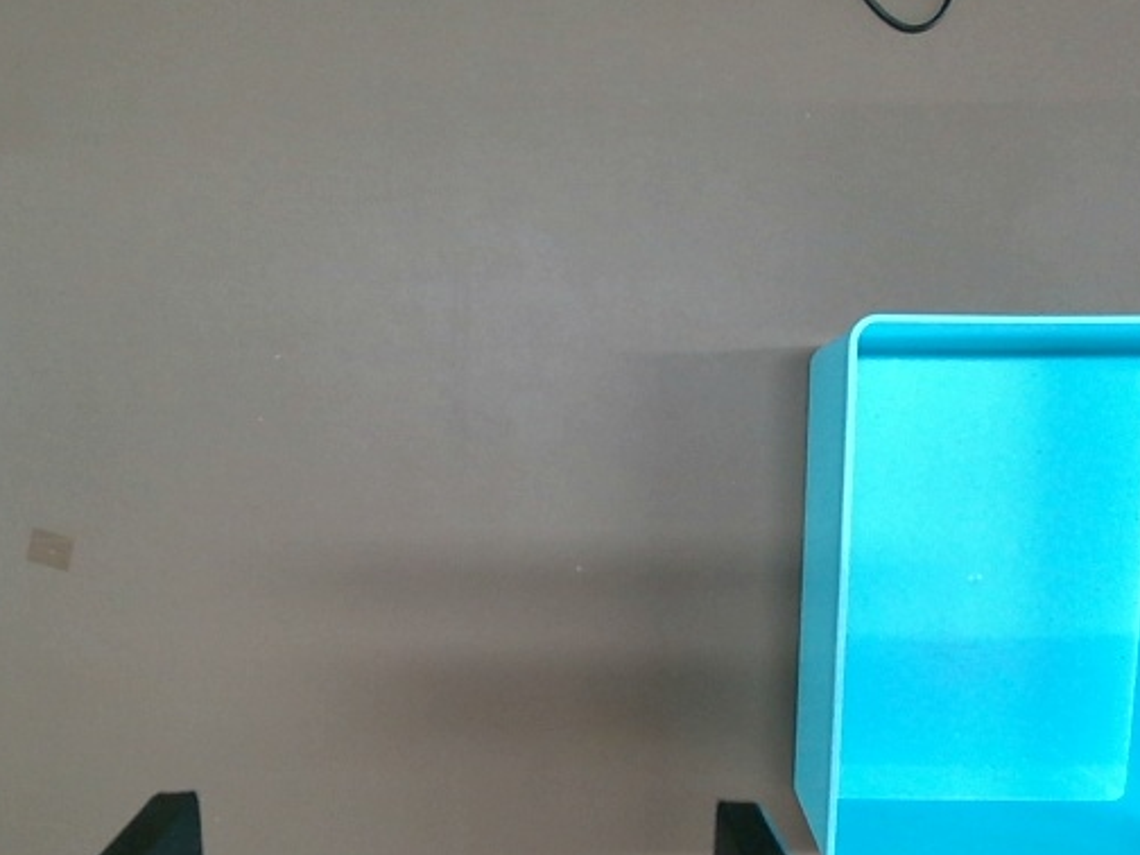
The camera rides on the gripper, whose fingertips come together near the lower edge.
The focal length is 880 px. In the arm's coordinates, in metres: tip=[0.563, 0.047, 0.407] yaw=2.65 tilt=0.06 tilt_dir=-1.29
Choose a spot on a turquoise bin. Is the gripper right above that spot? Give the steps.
Turquoise bin: pixel (824, 616)
Going straight down, the gripper lands at: (526, 548)
Gap right in the image: about 0.174 m
Gap up in the image: about -0.034 m
Image right, in the arm's axes = (cos(yaw), sin(yaw)) = (cos(2.65), sin(2.65)) = (-0.882, 0.472)
Image up, in the arm's axes = (-sin(yaw), cos(yaw)) = (-0.472, -0.882)
Move = gap right * image right + gap up * image up = 0.174 * (-0.882, 0.472) + (-0.034) * (-0.472, -0.882) = (-0.137, 0.112) m
Target = tip + move = (0.563, 0.047) + (-0.137, 0.112) = (0.426, 0.159) m
Length of the move = sqrt((-0.137)^2 + 0.112^2) = 0.177 m
Lined up (within 0.02 m)? 0.177 >= 0.02, so no
